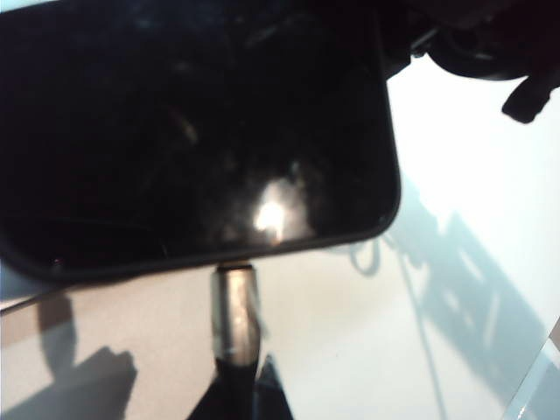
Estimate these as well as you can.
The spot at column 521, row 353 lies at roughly 32.1 cm from the camera.
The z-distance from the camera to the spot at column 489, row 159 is 39.7 cm.
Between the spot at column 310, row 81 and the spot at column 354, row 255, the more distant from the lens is the spot at column 354, row 255.
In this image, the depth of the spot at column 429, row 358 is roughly 25.4 cm.
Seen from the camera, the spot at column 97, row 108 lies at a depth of 6.4 cm.
